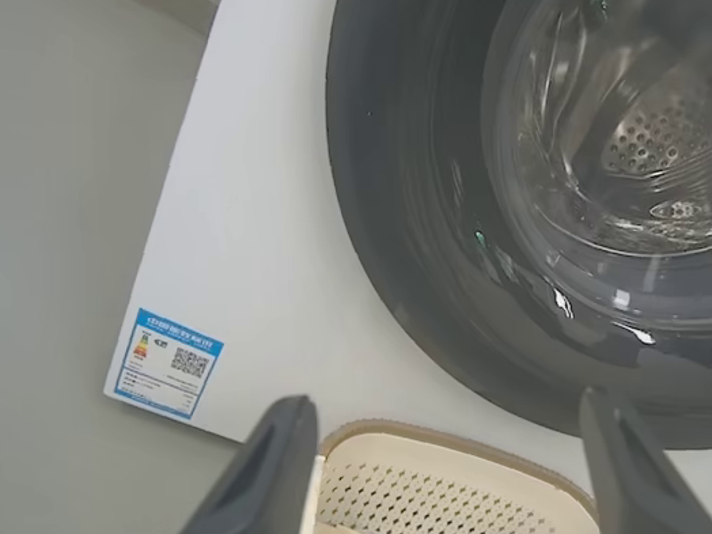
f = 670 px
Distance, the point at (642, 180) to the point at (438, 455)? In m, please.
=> It's about 0.285 meters.
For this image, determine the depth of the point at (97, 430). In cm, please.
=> That's 59.9 centimeters.
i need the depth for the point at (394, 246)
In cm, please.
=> It's roughly 43.4 centimeters from the lens.
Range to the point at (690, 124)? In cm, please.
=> Depth: 43.8 centimeters.
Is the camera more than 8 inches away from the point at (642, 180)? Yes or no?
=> yes
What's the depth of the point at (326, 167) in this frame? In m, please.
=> 0.440 meters from the camera.
